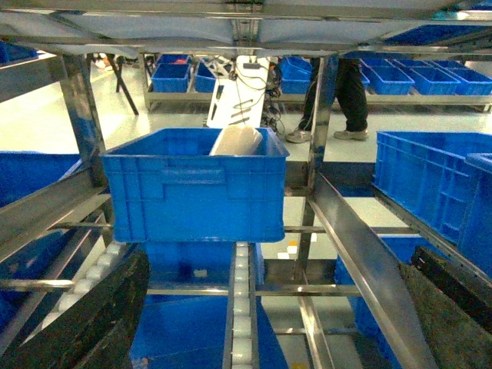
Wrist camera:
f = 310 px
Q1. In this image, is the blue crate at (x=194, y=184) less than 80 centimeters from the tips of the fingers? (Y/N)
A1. Y.

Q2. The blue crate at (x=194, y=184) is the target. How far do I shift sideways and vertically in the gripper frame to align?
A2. Aligning the claw with the blue crate at (x=194, y=184) in gripper coordinates takes 10.5 centimeters to the left and 18.8 centimeters down.

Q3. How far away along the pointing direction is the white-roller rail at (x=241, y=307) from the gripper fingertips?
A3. 21.7 centimeters in the pointing direction.

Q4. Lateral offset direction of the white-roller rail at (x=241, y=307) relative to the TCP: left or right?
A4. Confirmed: left.

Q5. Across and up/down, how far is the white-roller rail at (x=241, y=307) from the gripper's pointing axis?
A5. Move the gripper 2.2 centimeters to the left and 28.7 centimeters down.

